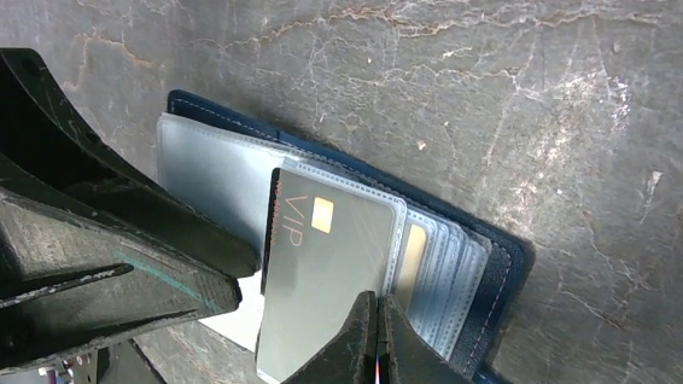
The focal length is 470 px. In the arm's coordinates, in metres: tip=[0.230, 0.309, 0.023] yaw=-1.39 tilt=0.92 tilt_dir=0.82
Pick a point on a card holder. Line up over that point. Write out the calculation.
Card holder: at (511, 261)
Spot straight below the gripper: (407, 291)
Offset right in the picture: about 0.039 m
Offset up in the picture: about 0.017 m
Picture right, in the arm's axes = (cos(yaw), sin(yaw)) = (cos(-1.39), sin(-1.39)) = (0.180, -0.984)
Picture up, in the arm's axes = (-sin(yaw), cos(yaw)) = (0.984, 0.180)
Move = offset right * picture right + offset up * picture up = 0.039 * (0.180, -0.984) + 0.017 * (0.984, 0.180) = (0.024, -0.035) m
New position = tip + move = (0.230, 0.309) + (0.024, -0.035) = (0.254, 0.274) m
Length of the move = sqrt(0.024^2 + (-0.035)^2) = 0.042 m
Lined up already (within 0.02 m)? 0.042 >= 0.02, so no
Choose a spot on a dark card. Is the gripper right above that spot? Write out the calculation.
Dark card: at (331, 233)
Spot straight below the gripper: (407, 291)
Offset right in the picture: about -0.022 m
Offset up in the picture: about 0.020 m
Picture right, in the arm's axes = (cos(yaw), sin(yaw)) = (cos(-1.39), sin(-1.39)) = (0.180, -0.984)
Picture up, in the arm's axes = (-sin(yaw), cos(yaw)) = (0.984, 0.180)
Move = offset right * picture right + offset up * picture up = -0.022 * (0.180, -0.984) + 0.020 * (0.984, 0.180) = (0.016, 0.025) m
New position = tip + move = (0.230, 0.309) + (0.016, 0.025) = (0.246, 0.334) m
Length of the move = sqrt(0.016^2 + 0.025^2) = 0.030 m
Lined up (within 0.02 m)? 0.030 >= 0.02, so no
